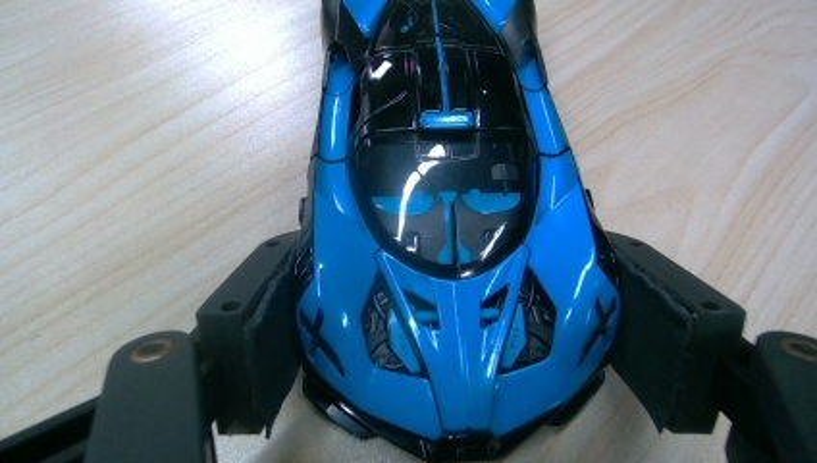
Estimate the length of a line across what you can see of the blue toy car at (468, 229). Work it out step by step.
True size: about 5.8 cm
Opposite edges: (303, 229), (600, 229)
Size in pixels = 600 - 303 = 297 px
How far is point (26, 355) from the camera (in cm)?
10.2
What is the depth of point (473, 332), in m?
0.072
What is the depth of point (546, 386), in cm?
7.2
